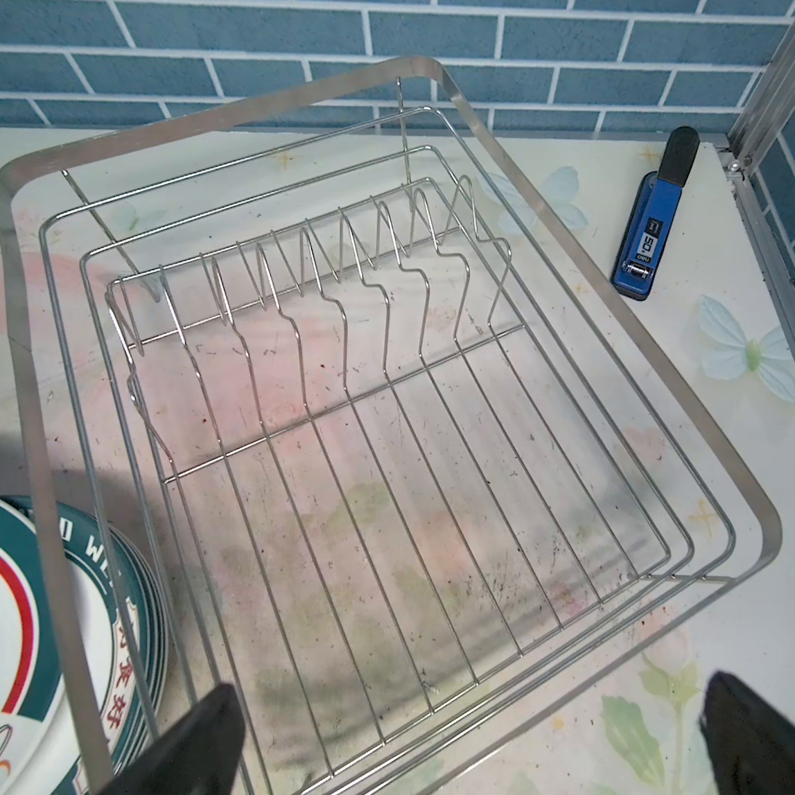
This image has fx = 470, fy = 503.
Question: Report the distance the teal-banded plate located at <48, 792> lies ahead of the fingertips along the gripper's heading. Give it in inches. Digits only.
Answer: 3.3

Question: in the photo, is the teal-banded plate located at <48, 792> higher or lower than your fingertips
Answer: lower

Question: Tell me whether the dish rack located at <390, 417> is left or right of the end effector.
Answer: left

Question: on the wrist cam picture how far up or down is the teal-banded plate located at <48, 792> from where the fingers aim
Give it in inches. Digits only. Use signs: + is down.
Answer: 7.2

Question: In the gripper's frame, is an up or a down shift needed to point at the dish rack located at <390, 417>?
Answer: down

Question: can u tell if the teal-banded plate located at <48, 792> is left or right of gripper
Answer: left

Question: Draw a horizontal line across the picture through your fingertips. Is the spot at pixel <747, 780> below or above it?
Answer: below

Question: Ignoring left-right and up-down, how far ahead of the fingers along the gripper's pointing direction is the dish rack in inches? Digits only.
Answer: 10.6

